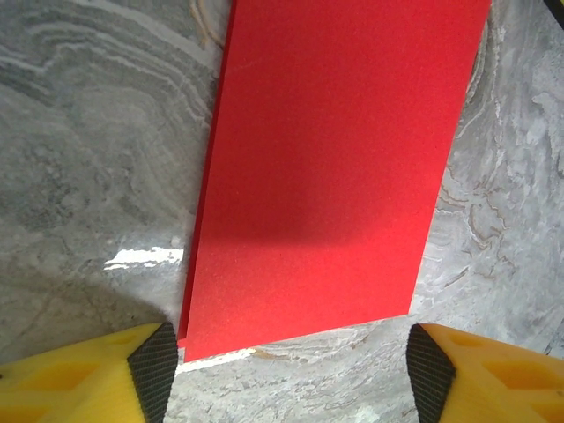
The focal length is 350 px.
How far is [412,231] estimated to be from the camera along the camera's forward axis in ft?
0.439

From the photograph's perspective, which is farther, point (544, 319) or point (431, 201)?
point (544, 319)

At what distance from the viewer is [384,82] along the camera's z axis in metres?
0.101

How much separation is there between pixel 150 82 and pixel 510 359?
0.092 metres

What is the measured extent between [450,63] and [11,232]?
0.130 m

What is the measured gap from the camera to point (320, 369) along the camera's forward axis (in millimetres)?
151

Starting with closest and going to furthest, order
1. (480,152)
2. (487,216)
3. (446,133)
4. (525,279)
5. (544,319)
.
(446,133), (480,152), (487,216), (525,279), (544,319)

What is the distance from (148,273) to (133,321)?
14mm

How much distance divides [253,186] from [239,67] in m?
0.028

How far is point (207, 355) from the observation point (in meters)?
0.102

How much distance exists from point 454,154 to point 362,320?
0.263 feet

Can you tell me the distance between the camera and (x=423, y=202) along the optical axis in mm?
131

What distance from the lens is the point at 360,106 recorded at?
0.099 meters

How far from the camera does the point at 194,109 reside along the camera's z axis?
2.95 inches

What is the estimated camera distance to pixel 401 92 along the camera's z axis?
0.348ft

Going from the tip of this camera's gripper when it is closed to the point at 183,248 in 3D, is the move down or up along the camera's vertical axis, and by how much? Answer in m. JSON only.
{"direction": "up", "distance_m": 0.026}

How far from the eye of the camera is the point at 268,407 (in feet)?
0.453

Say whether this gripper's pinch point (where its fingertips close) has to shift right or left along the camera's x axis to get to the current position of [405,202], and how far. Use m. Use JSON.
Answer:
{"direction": "right", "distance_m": 0.042}

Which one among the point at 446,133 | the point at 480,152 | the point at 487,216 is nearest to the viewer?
the point at 446,133

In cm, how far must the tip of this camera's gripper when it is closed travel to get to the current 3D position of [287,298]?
1.9

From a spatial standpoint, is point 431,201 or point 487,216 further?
point 487,216

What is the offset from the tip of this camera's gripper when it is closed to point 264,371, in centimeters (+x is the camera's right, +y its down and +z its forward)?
(-0.9, 2.4, 3.4)

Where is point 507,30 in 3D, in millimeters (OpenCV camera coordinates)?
(87, -72, 135)

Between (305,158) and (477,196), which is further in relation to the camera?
(477,196)

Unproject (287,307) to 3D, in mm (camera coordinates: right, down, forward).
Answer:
(0, 31, 112)

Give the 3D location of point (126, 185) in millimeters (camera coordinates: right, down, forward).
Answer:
(-34, -6, 73)
